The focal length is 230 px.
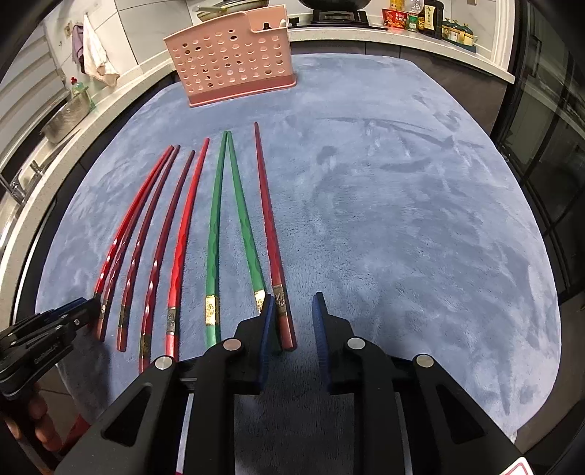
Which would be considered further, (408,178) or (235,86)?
(235,86)

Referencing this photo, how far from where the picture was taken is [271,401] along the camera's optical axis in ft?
0.35

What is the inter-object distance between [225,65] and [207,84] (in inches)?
1.85

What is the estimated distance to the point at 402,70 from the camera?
0.32 m

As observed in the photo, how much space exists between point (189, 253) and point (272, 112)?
0.20 metres

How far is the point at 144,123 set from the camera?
0.33 metres

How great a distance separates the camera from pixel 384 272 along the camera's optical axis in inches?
5.36

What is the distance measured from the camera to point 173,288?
0.472 ft

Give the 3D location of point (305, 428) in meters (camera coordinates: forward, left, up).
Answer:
(0.096, -0.007, -0.102)

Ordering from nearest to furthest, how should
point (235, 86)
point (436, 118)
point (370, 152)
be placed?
point (370, 152) → point (436, 118) → point (235, 86)

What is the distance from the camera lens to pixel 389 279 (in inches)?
5.25

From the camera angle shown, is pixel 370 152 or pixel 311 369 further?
pixel 370 152

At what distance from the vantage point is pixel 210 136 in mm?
243

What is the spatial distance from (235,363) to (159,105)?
54.3 cm

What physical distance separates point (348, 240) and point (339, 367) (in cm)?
9.5

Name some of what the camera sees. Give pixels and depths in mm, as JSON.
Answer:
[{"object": "pink perforated utensil holder", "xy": [234, 59], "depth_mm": 238}]

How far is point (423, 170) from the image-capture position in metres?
0.17

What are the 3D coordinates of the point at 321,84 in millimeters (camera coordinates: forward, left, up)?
(285, -42, 249)
